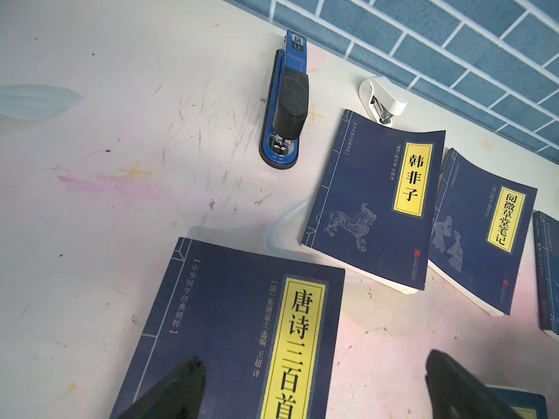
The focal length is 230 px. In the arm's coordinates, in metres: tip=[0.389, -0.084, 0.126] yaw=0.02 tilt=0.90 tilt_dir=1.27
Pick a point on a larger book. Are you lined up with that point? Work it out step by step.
Larger book: at (244, 310)
Spot straight below the gripper: (272, 342)
Gap right in the image ≈ -0.021 m
Gap up in the image ≈ 0.020 m
Image right, in the arm's axes = (cos(yaw), sin(yaw)) = (cos(0.02), sin(0.02)) = (1.000, 0.020)
Image up, in the arm's axes = (-sin(yaw), cos(yaw)) = (-0.020, 1.000)
Move = gap right · image right + gap up · image up = -0.021 · (1.000, 0.020) + 0.020 · (-0.020, 1.000) = (-0.021, 0.020) m
New position = tip + move = (0.389, -0.084) + (-0.021, 0.020) = (0.368, -0.064) m
Length of the move = √((-0.021)² + 0.020²) = 0.029 m
Lined up (within 0.02 m)? 0.029 ≥ 0.02, so no
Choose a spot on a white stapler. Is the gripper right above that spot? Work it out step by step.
White stapler: at (382, 96)
Spot straight below the gripper: (272, 342)
Gap right in the image ≈ 0.120 m
Gap up in the image ≈ 0.258 m
Image right, in the arm's axes = (cos(yaw), sin(yaw)) = (cos(0.02), sin(0.02)) = (1.000, 0.020)
Image up, in the arm's axes = (-sin(yaw), cos(yaw)) = (-0.020, 1.000)
Move = gap right · image right + gap up · image up = 0.120 · (1.000, 0.020) + 0.258 · (-0.020, 1.000) = (0.115, 0.260) m
New position = tip + move = (0.389, -0.084) + (0.115, 0.260) = (0.504, 0.176) m
Length of the move = √(0.115² + 0.260²) = 0.284 m
Lined up (within 0.02 m)? 0.284 ≥ 0.02, so no
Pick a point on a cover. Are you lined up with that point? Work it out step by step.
Cover: at (370, 221)
Spot straight below the gripper: (272, 342)
Gap right in the image ≈ 0.102 m
Gap up in the image ≈ 0.106 m
Image right, in the arm's axes = (cos(yaw), sin(yaw)) = (cos(0.02), sin(0.02)) = (1.000, 0.020)
Image up, in the arm's axes = (-sin(yaw), cos(yaw)) = (-0.020, 1.000)
Move = gap right · image right + gap up · image up = 0.102 · (1.000, 0.020) + 0.106 · (-0.020, 1.000) = (0.100, 0.108) m
New position = tip + move = (0.389, -0.084) + (0.100, 0.108) = (0.489, 0.024) m
Length of the move = √(0.100² + 0.108²) = 0.147 m
Lined up (within 0.02 m)? 0.147 ≥ 0.02, so no
